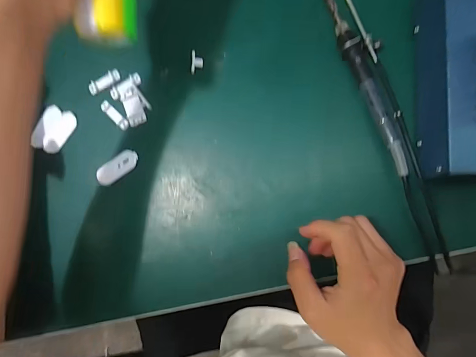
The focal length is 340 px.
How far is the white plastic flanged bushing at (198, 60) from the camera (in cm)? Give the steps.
Edges: (192, 49), (192, 74)
True span: about 2.6 cm
Span in pixels = 74 - 49 = 25 px
Depth = focal length * true span / span in pixels = 340 * 2.6 / 25 = 35.4 cm
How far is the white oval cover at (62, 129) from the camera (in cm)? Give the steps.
Edges: (71, 111), (43, 150)
True span: about 5.4 cm
Span in pixels = sqrt((71 - 43)^2 + (150 - 111)^2) = 48 px
Depth = focal length * true span / span in pixels = 340 * 5.4 / 48 = 38.3 cm
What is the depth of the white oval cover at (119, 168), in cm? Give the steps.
Edges: (97, 181), (137, 153)
True span: about 5.3 cm
Span in pixels = sqrt((137 - 97)^2 + (181 - 153)^2) = 49 px
Depth = focal length * true span / span in pixels = 340 * 5.3 / 49 = 36.8 cm
